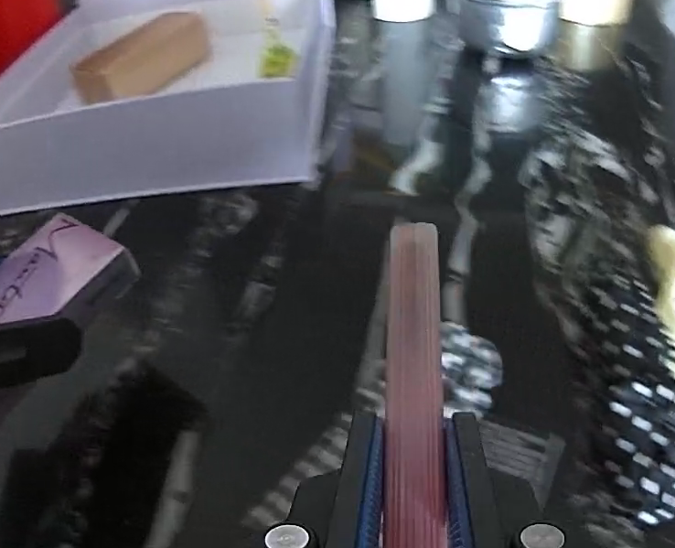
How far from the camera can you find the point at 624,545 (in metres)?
0.141

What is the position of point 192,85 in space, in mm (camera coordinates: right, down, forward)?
(-107, -134, 382)

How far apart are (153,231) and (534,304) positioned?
18.5cm

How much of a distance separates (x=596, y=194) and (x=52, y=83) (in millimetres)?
396

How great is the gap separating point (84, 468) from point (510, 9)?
1.165 ft

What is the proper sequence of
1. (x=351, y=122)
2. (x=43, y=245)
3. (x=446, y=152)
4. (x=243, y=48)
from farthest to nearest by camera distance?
(x=243, y=48), (x=351, y=122), (x=446, y=152), (x=43, y=245)

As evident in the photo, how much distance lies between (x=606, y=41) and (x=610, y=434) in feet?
1.233

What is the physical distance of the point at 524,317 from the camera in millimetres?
211

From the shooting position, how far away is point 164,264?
0.254m

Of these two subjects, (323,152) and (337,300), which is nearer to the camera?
(337,300)

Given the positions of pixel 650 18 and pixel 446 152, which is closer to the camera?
pixel 446 152

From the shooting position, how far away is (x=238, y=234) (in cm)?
26.3

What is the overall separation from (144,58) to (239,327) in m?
0.238

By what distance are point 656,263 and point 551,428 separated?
9.7 cm

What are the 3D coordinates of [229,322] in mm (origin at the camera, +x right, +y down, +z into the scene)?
(-44, 19, 225)

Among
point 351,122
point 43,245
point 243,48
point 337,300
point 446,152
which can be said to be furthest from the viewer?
point 243,48

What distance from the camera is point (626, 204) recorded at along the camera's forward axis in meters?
0.252

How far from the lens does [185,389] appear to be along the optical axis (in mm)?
205

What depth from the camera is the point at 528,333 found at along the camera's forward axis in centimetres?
20.5

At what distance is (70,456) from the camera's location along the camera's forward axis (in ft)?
0.613

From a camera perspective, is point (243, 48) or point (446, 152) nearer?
point (446, 152)

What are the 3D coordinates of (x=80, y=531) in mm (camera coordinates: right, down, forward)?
(-91, 87, 166)

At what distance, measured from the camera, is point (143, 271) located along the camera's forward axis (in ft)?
0.829
